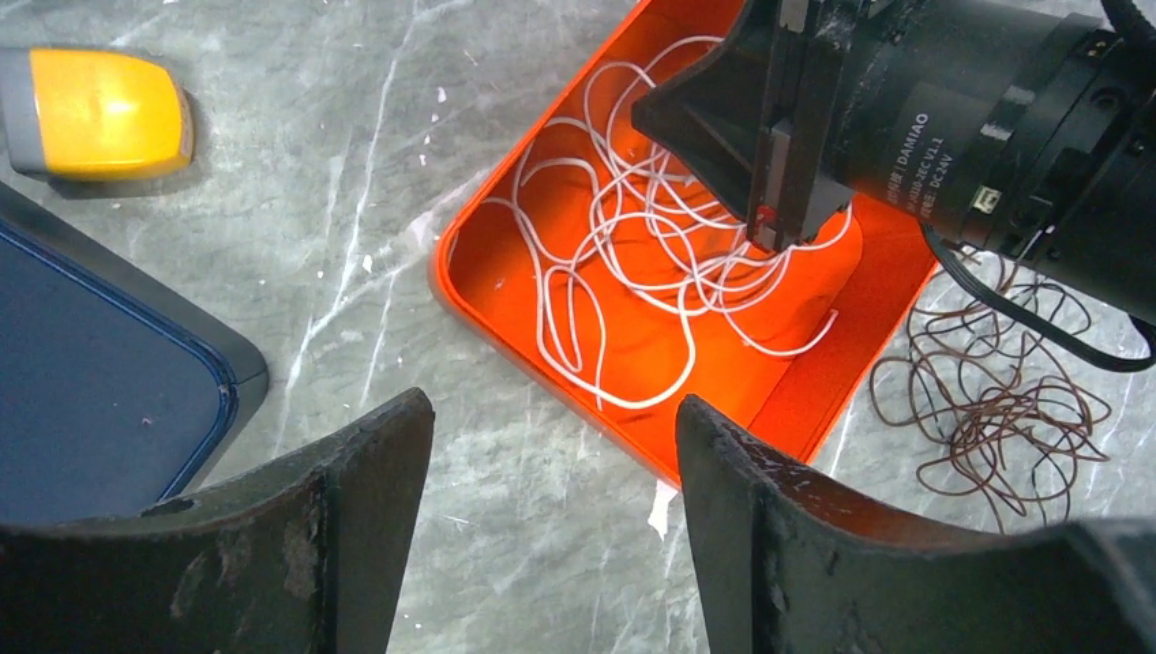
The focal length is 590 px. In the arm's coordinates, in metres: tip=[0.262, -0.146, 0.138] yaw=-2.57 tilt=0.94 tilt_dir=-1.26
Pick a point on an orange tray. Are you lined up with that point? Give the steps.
Orange tray: pixel (784, 395)
Spot straight below the gripper: (472, 368)
Gap right in the picture ≈ 0.160 m
Gap up in the picture ≈ -0.015 m
Picture right, in the arm's axes = (cos(yaw), sin(yaw)) = (cos(-2.57), sin(-2.57)) = (-0.841, -0.541)
Picture up, in the arm's axes = (-sin(yaw), cos(yaw)) = (0.541, -0.841)
Move = gap right * picture right + gap up * picture up = 0.160 * (-0.841, -0.541) + (-0.015) * (0.541, -0.841) = (-0.143, -0.074) m
Target = tip + move = (0.262, -0.146) + (-0.143, -0.074) = (0.119, -0.220) m
Distance to move = sqrt((-0.143)^2 + (-0.074)^2) = 0.161 m
Lined up (within 0.02 m)? 0.161 >= 0.02, so no
